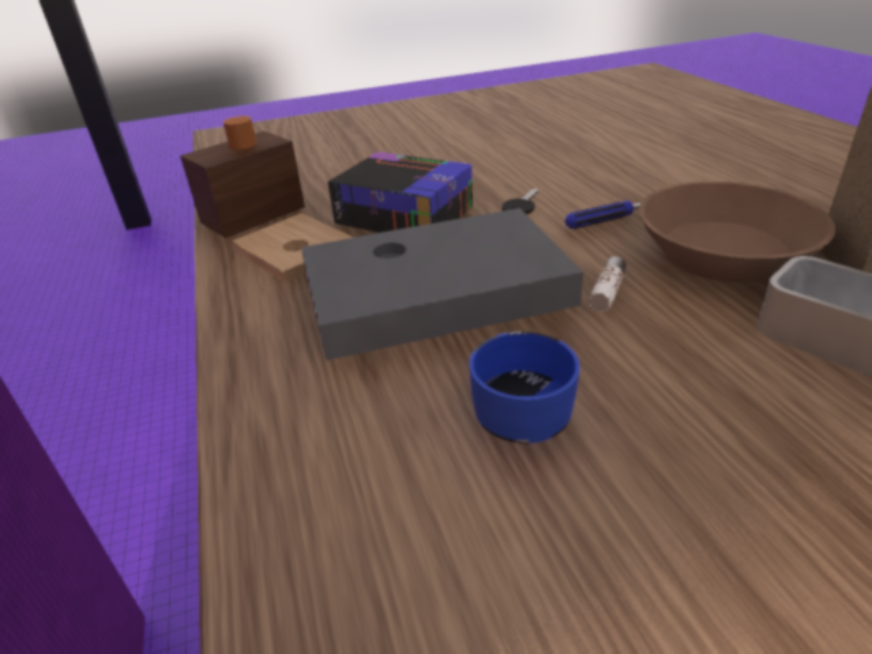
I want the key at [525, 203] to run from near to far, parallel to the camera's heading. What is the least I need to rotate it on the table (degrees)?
33
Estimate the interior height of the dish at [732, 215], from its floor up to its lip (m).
0.024
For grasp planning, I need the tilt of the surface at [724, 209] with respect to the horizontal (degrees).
51
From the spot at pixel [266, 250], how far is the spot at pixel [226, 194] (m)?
0.069
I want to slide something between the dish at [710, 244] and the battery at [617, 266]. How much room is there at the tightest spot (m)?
0.025
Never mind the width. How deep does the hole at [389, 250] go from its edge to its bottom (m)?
0.008
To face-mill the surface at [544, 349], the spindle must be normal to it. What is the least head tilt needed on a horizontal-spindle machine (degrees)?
2
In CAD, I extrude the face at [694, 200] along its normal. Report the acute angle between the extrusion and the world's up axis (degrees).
54
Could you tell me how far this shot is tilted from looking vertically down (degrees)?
55
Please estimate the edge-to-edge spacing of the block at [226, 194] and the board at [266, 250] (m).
0.026
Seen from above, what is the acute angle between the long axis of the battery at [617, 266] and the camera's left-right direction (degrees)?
65
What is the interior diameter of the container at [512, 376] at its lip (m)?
0.051
